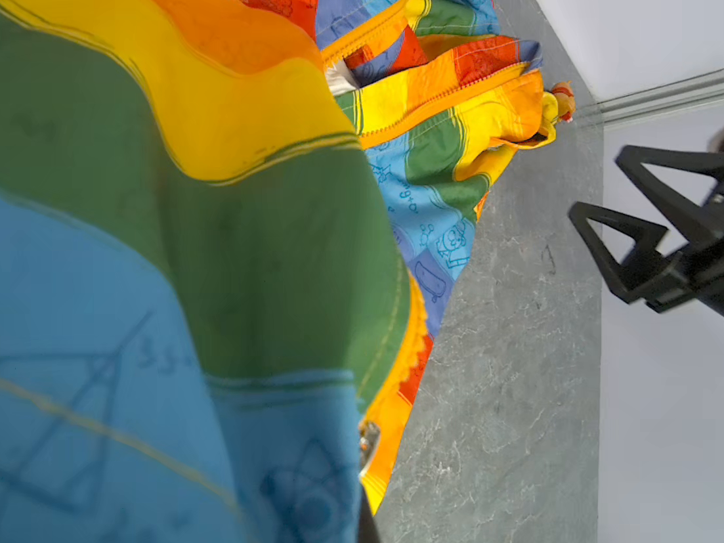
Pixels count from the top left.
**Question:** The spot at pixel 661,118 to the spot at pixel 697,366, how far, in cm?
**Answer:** 37.5

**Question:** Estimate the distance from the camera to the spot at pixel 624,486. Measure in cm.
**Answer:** 71.9

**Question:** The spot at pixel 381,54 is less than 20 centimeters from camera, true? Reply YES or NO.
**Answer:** NO

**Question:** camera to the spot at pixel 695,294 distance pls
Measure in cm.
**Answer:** 31.5

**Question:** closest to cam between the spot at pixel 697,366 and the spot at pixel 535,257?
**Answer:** spot at pixel 535,257

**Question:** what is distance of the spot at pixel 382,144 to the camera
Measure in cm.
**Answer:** 29.3

